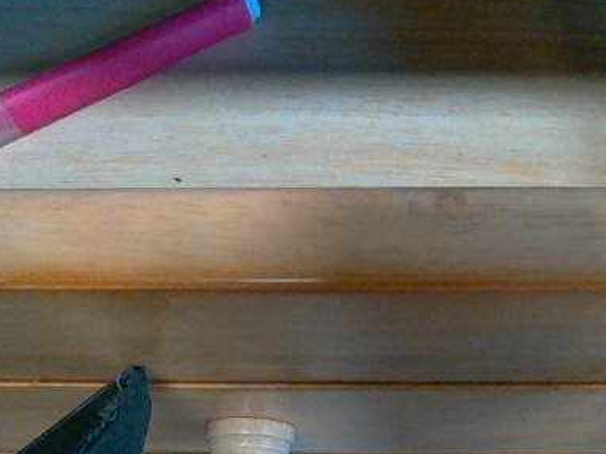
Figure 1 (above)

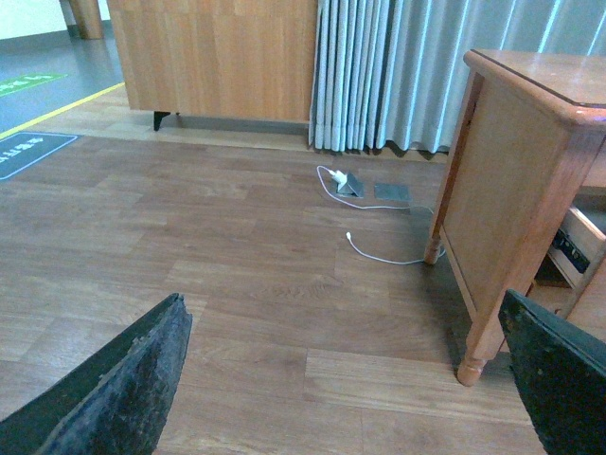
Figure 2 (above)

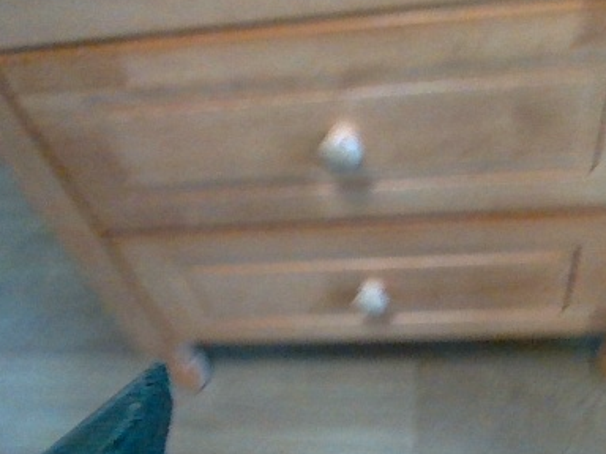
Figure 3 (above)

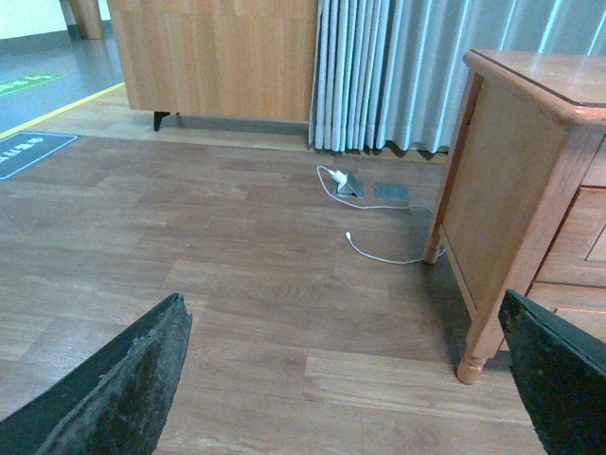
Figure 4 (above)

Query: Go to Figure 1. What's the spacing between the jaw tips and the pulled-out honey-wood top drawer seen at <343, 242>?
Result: Around 0.036 metres
